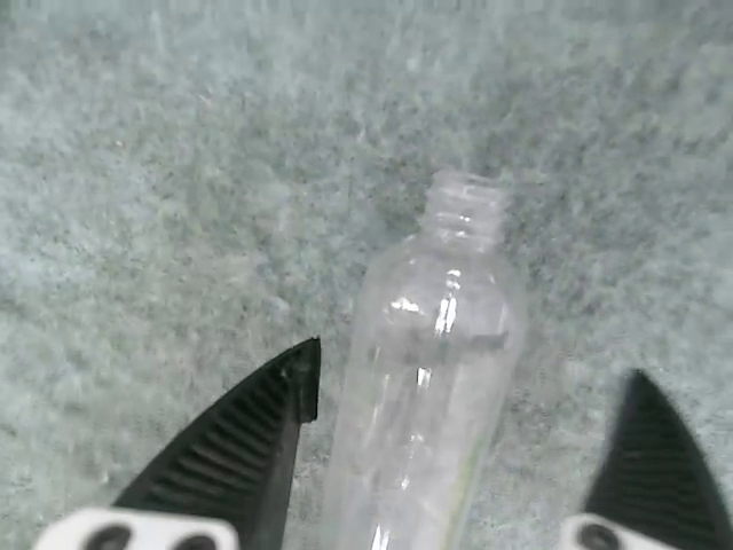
Input: Please compare point [656, 448] and point [212, 84] and say which is nearer to the camera.
Output: Point [656, 448]
Input: distance camera point [330, 398]
Output: Approximately 166 millimeters
Input: how far is point [529, 362] from point [235, 227] in real life
Output: Approximately 99 millimeters
Input: Depth of point [529, 362] from the viewer?
Output: Approximately 163 millimeters
Input: What's the distance to point [235, 227] from the camera position?
Output: Approximately 144 millimeters
